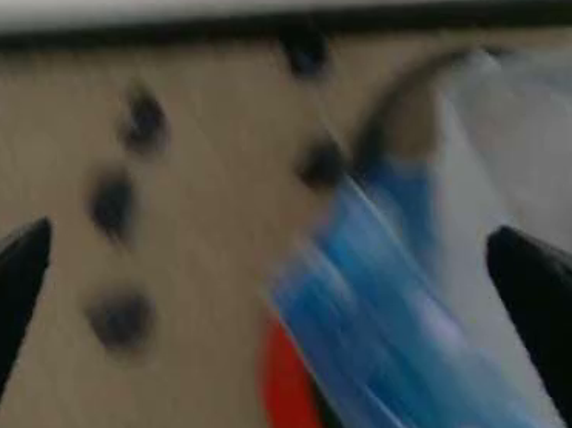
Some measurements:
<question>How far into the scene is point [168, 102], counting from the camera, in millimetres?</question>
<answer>542</answer>
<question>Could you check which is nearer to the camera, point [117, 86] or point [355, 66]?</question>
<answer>point [117, 86]</answer>
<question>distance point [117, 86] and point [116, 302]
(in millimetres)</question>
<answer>179</answer>
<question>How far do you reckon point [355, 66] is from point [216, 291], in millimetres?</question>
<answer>280</answer>
